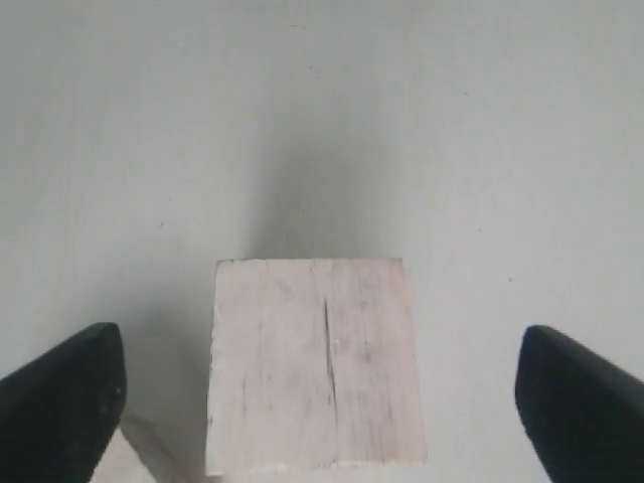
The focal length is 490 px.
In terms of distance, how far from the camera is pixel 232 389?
180mm

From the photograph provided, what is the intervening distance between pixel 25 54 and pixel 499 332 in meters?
0.347

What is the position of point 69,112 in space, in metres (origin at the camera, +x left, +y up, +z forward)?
(0.159, 0.070, 0.318)

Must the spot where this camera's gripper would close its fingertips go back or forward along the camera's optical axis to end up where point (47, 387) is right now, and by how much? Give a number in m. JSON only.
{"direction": "back", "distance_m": 0.032}

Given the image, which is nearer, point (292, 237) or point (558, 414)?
point (558, 414)

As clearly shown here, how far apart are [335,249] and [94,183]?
0.492 ft

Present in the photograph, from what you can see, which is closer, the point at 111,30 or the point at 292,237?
the point at 292,237

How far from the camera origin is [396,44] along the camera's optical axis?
355 mm

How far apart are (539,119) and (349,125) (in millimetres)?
129

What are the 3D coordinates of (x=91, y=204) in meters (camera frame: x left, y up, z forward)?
(0.135, 0.010, 0.294)

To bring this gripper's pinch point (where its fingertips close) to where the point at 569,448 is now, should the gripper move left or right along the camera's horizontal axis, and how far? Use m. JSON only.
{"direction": "right", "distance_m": 0.050}

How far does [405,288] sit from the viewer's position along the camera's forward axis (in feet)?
0.669

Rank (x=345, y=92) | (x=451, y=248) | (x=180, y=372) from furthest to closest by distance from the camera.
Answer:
1. (x=345, y=92)
2. (x=451, y=248)
3. (x=180, y=372)

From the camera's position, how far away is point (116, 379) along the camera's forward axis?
0.375 feet

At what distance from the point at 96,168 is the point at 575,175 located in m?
0.299

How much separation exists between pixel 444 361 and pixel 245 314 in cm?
12.9

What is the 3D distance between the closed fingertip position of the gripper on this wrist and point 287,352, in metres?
0.070

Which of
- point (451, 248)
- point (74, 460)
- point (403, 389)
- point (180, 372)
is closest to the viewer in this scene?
point (74, 460)

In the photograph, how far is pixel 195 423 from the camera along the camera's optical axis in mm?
251

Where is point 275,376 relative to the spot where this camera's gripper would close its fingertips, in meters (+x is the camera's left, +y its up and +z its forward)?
(0.016, -0.025, 0.063)

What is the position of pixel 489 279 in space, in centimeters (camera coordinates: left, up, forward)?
(-9.8, -3.3, 28.8)

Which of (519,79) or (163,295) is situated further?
(519,79)

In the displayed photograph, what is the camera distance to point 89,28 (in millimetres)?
345

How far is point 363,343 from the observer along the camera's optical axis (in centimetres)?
19.3

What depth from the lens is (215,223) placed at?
0.961ft

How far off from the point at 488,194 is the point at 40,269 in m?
0.265

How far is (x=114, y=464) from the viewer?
185 millimetres
